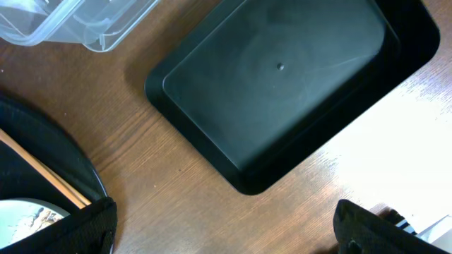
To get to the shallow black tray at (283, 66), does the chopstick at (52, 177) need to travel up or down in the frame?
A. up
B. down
A
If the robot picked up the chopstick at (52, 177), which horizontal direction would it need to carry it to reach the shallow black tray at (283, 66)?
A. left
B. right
B
